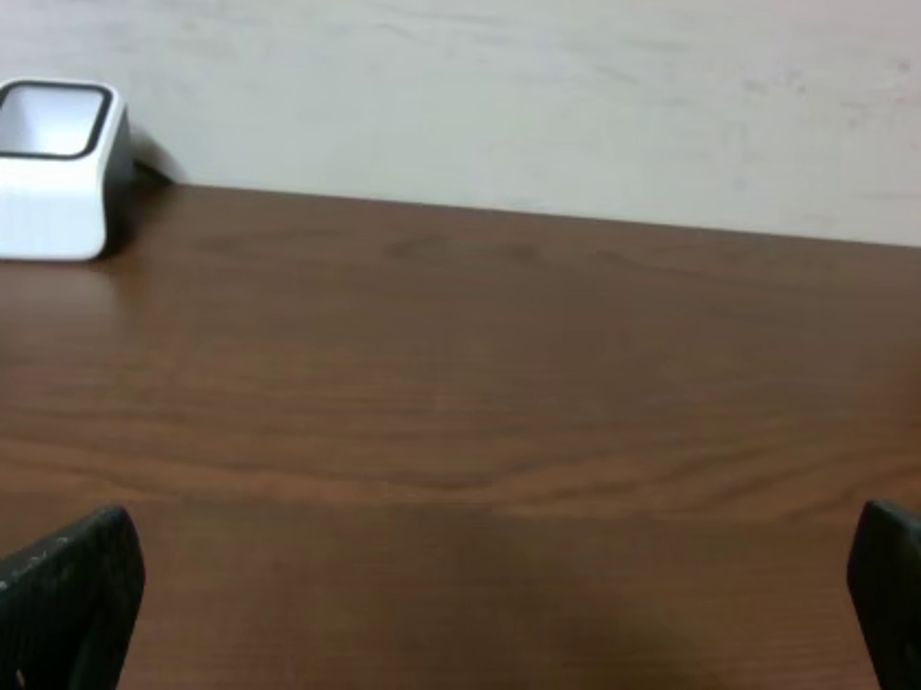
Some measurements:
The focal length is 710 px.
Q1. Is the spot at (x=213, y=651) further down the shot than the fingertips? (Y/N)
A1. Y

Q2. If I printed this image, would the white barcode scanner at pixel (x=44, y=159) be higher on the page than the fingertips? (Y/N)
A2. Y

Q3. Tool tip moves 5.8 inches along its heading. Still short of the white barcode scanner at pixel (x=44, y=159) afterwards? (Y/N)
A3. Y

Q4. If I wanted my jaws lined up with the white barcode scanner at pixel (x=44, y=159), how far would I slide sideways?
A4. Left 0.270 meters

